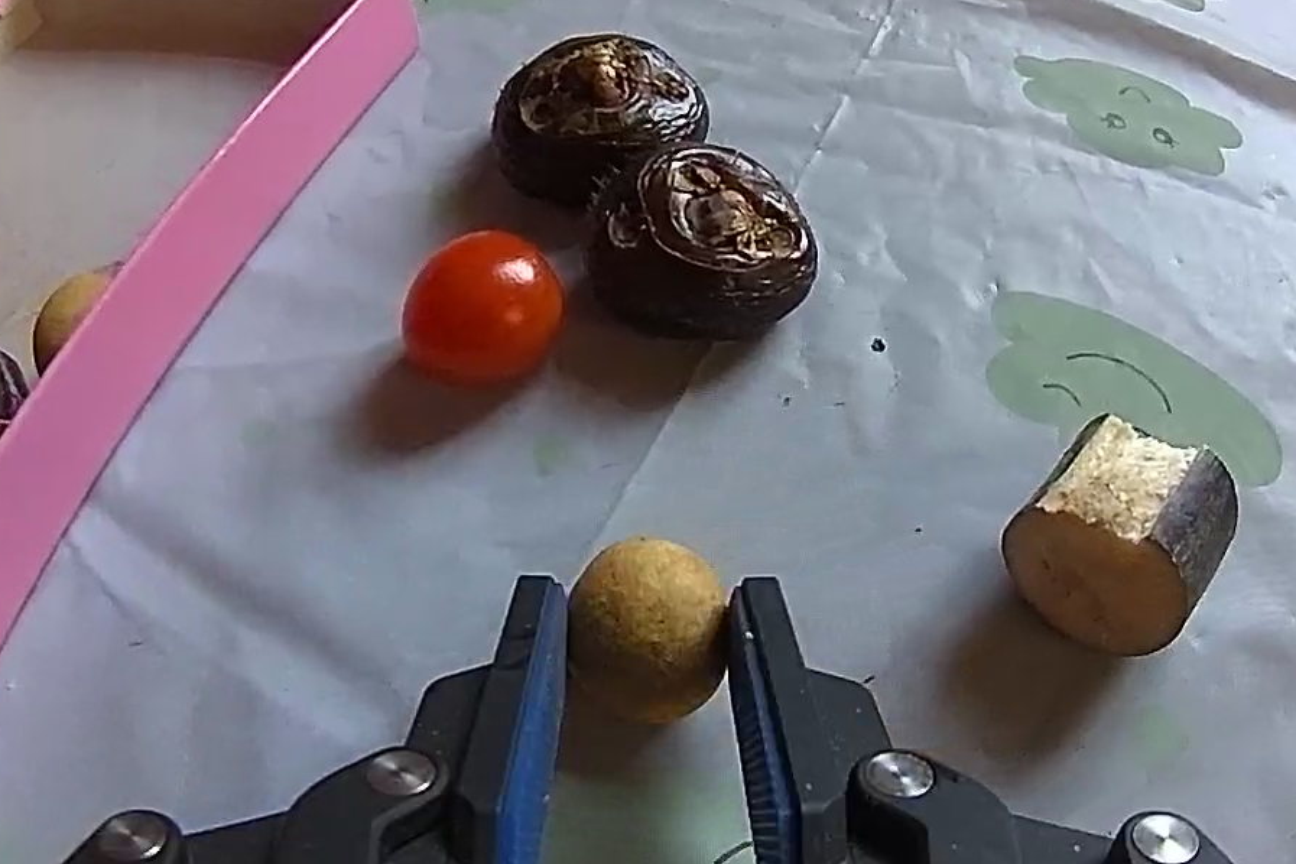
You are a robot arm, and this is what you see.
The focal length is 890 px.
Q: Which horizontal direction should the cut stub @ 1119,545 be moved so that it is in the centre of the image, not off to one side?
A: left
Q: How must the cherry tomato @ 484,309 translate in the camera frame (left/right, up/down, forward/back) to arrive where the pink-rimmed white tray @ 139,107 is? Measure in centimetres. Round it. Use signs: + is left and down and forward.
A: (12, -7, 7)
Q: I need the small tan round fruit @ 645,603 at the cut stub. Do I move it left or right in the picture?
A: right
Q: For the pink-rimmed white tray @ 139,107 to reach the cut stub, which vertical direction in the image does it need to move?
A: down
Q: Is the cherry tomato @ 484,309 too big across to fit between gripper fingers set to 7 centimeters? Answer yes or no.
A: No
